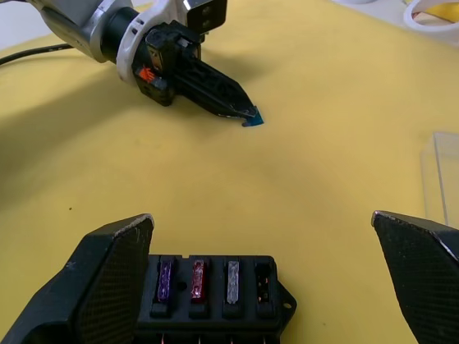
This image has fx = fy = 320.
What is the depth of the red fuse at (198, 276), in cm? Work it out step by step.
Physical size ≈ 2.0 cm
Edge pixels: (198, 260), (198, 302)
Size in the image = 302 - 260 = 42 px
Distance from the camera = focal length · physical size / size in the image = 320 · 2.0 / 42 = 15.2 cm
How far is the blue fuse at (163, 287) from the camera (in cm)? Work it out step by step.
Physical size ≈ 2.0 cm
Edge pixels: (161, 302), (167, 260)
Size in the image = √((167 - 161)² + (302 - 260)²) = 42 px
Distance from the camera = focal length · physical size / size in the image = 320 · 2.0 / 42 = 15.2 cm
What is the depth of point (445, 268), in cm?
6.8
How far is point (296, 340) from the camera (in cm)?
16.1
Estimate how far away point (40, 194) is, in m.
0.221
